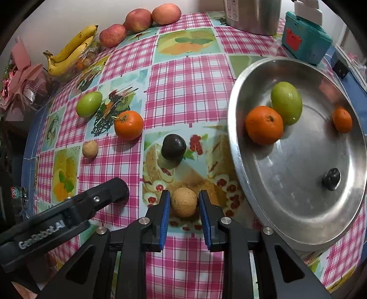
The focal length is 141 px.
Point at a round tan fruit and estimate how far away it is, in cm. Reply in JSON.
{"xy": [184, 201], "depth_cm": 11.3}
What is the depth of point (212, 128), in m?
0.15
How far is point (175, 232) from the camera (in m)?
0.14
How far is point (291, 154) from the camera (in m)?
0.12
